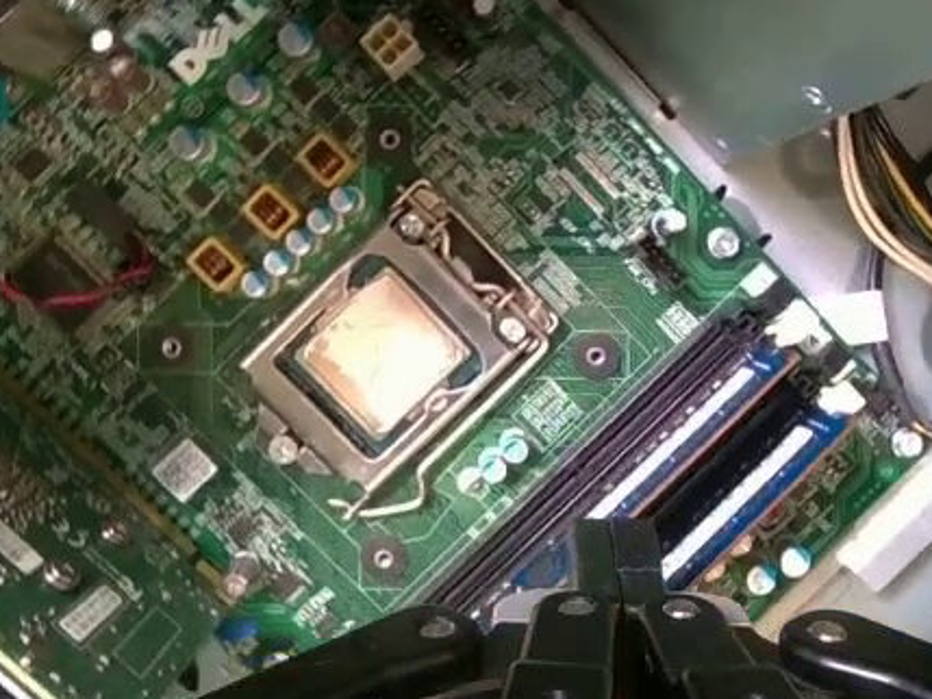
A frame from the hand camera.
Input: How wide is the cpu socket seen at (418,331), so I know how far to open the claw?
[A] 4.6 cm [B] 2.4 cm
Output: [A]
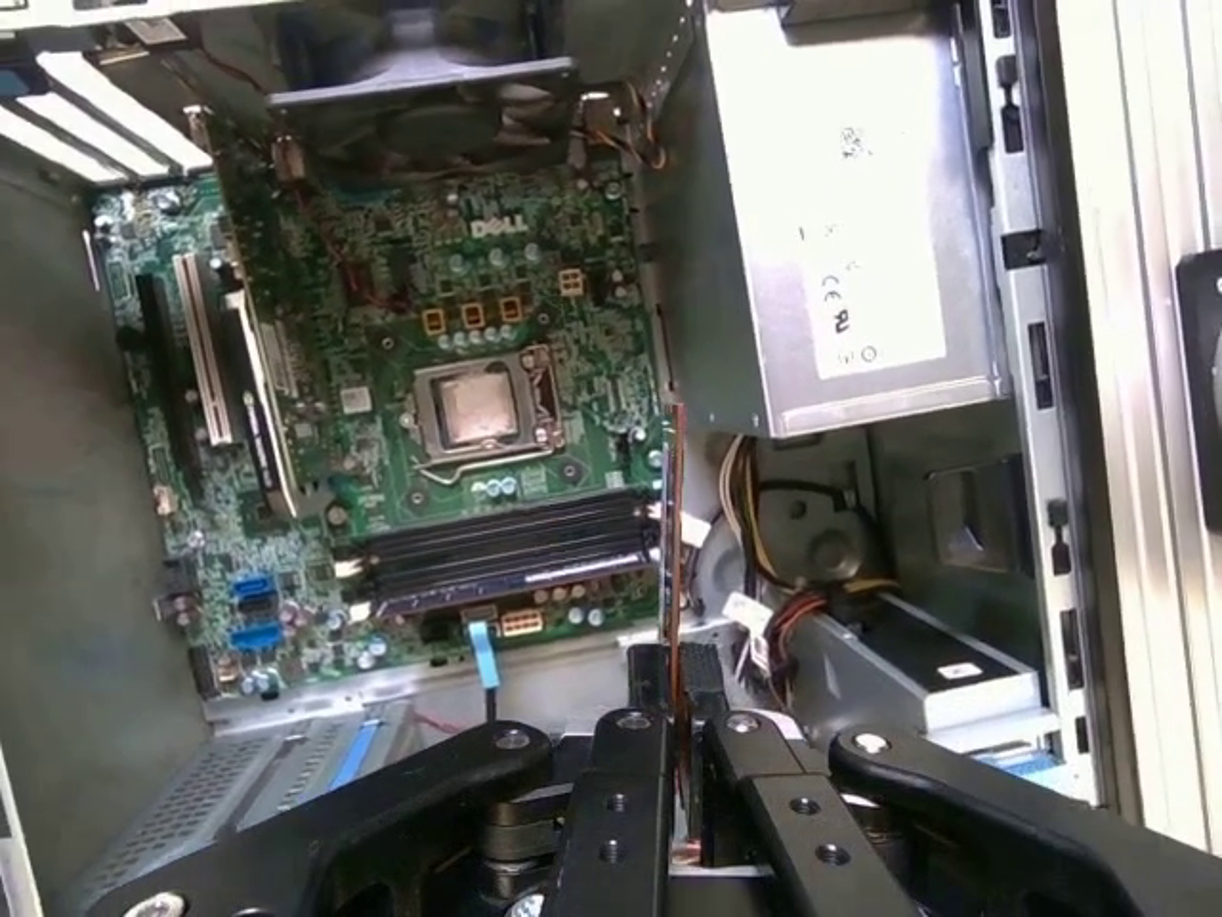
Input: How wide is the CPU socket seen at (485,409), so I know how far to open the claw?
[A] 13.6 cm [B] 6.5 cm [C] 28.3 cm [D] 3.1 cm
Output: [B]
